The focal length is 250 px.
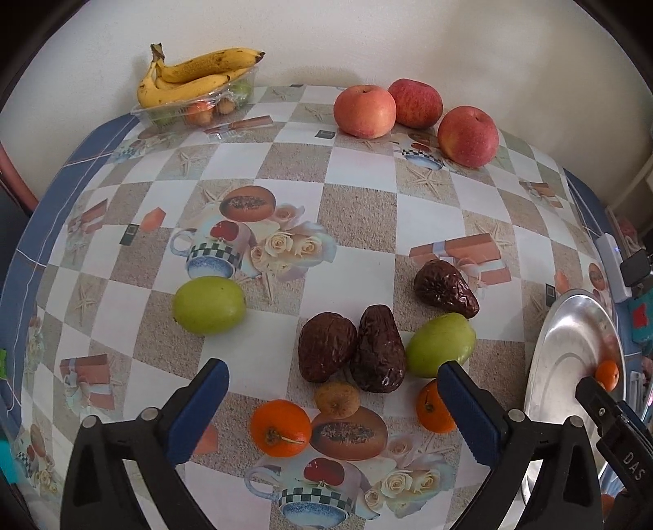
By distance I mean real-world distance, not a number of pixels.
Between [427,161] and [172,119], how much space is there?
1.205ft

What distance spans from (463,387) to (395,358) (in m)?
0.053

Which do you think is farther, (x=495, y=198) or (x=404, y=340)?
(x=495, y=198)

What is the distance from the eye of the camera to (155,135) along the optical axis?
26.9 cm

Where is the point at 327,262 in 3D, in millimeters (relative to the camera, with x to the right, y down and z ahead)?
(-2, -19, 193)

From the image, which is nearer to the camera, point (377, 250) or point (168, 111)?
point (377, 250)

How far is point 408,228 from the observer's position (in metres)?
0.204

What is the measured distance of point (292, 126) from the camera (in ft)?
0.862

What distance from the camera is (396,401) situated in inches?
6.14

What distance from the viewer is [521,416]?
0.060 meters

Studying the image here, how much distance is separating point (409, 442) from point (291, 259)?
16.2 cm

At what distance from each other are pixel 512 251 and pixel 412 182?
0.408 feet

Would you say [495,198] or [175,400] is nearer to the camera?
[175,400]

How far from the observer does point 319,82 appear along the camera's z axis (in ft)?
1.029

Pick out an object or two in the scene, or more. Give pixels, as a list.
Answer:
- cream wall [367,37]

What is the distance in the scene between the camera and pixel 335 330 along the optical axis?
143 mm

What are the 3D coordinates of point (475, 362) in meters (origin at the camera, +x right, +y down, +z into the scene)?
(0.114, 0.060, 0.168)

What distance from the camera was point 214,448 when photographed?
0.135m
